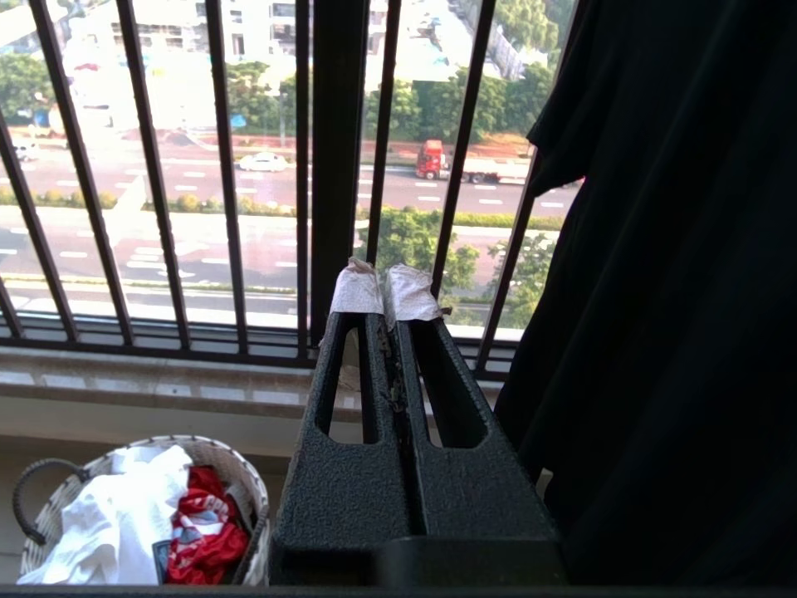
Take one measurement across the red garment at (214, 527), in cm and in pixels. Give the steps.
Real span ≈ 8.2 cm
Endpoints: (171, 523), (243, 531)
Span in pixels = sqrt((243 - 171)^2 + (531 - 523)^2) = 72 px
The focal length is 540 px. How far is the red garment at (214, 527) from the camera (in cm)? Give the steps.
Distance = focal length * real span / span in pixels = 540 * 8.2 / 72 = 61.5 cm
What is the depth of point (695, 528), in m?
0.386
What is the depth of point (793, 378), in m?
0.304
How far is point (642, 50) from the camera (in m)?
0.356
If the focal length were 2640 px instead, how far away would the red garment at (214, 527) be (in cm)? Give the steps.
Distance = focal length * real span / span in pixels = 2640 * 8.2 / 72 = 300.7 cm
